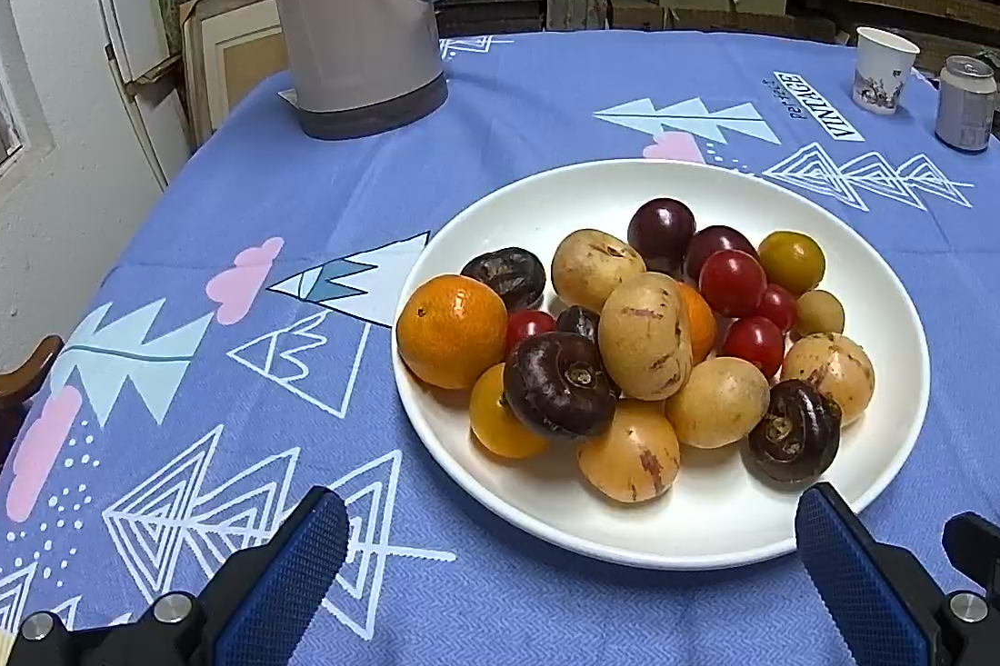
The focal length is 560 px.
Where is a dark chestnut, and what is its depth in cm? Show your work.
Position in the image: (558, 388)
Edges: (547, 333), (568, 439)
Span in pixels = sqrt((568 - 547)^2 + (439 - 333)^2) = 108 px
Actual span ≈ 3.8 cm
Depth = focal length * actual span / span in pixels = 560 * 3.8 / 108 = 19.7 cm
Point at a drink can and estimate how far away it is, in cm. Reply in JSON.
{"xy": [967, 80], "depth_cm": 41.0}
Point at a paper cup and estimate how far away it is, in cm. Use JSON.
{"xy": [886, 55], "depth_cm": 46.0}
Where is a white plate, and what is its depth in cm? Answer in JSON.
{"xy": [719, 515], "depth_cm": 20.8}
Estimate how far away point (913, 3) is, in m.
1.08
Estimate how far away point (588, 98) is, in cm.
50.2
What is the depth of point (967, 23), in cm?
111.4
